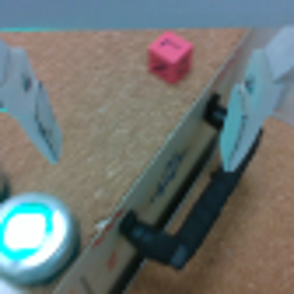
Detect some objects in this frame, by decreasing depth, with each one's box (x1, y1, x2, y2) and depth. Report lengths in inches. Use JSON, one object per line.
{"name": "red cube", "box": [147, 32, 192, 84], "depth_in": 14.9}
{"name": "round silver button light", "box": [0, 192, 77, 284], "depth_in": 11.0}

